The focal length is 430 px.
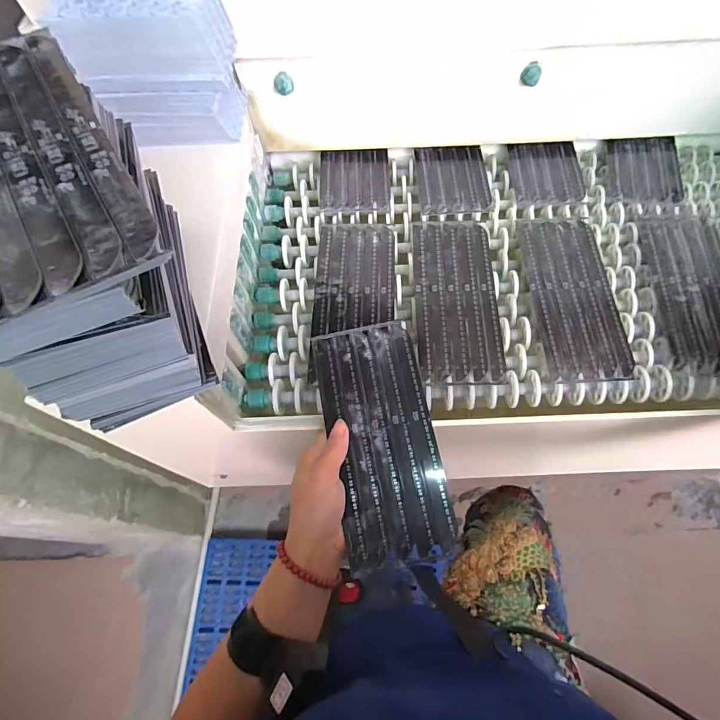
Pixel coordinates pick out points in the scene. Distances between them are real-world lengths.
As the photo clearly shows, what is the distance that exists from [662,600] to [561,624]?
2.724 feet

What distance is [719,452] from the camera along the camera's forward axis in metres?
0.47

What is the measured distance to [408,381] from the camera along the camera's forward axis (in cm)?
42.5

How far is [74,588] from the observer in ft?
5.59

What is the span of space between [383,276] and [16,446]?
628 millimetres

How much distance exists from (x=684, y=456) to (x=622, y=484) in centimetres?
87.9

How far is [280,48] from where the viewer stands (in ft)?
1.74

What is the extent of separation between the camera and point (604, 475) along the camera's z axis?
49.52 inches

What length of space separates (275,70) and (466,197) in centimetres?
28.3

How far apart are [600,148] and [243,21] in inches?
19.79

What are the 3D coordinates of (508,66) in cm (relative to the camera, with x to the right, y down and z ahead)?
(19.4, -37.5, 56.1)

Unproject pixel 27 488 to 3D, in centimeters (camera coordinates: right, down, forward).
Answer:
(-52.5, 20.8, 71.1)

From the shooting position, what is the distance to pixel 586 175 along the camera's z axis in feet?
2.00

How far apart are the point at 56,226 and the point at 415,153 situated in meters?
0.52

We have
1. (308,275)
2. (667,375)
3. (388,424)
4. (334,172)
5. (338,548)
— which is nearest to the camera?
(338,548)

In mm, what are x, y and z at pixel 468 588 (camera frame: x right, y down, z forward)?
(154, 322, 576)

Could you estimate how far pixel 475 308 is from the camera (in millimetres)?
509

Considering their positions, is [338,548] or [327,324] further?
[327,324]

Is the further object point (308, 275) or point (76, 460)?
point (76, 460)

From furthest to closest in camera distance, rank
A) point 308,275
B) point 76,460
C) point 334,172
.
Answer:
point 76,460, point 334,172, point 308,275

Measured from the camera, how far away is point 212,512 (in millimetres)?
1350

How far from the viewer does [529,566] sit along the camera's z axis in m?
0.60
